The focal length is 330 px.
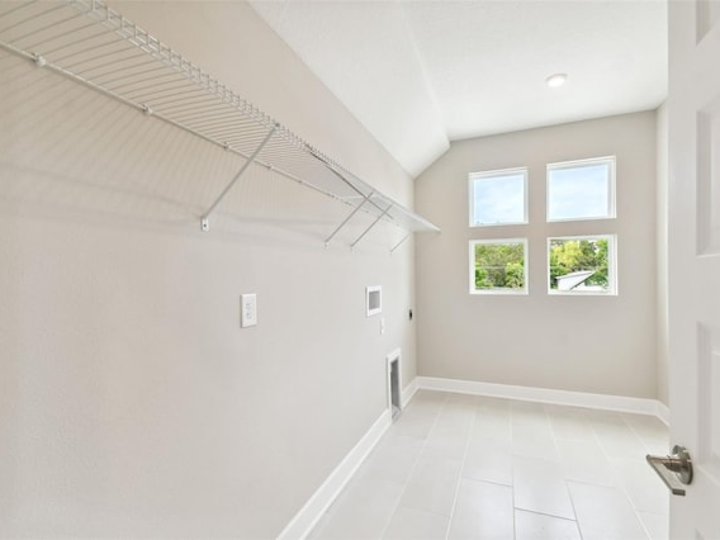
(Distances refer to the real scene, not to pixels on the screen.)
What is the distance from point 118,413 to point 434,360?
3250 millimetres

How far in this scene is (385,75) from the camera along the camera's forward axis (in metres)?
2.08

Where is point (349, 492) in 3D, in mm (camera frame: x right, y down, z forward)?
(-59, 1342, 1969)

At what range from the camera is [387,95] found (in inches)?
88.5

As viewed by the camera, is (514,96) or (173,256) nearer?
(173,256)

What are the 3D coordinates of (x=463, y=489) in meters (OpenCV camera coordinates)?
(0.64, 1.34, 1.96)

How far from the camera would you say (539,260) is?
128 inches

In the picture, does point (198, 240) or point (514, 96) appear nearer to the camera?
point (198, 240)

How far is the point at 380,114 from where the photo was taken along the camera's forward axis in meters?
2.38

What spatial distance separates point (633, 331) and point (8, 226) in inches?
159

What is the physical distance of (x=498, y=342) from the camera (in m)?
3.42

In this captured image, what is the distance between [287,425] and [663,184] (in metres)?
3.49

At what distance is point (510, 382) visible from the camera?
133 inches

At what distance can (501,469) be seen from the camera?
2154mm

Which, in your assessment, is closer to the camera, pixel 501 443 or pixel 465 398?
pixel 501 443

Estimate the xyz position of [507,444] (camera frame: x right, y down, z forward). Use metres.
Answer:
(1.14, 1.34, 2.47)

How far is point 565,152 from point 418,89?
1776 millimetres

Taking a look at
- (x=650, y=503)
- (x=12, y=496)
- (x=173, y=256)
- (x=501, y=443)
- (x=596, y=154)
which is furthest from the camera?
(x=596, y=154)

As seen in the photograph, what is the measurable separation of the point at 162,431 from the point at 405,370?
2.63 meters

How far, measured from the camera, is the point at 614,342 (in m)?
3.01

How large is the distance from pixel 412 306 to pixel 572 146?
2.26 m

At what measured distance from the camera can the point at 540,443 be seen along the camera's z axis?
8.13ft

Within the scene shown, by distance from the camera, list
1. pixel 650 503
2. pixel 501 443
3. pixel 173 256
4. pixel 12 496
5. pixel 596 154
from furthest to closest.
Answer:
pixel 596 154 > pixel 501 443 > pixel 650 503 > pixel 173 256 > pixel 12 496
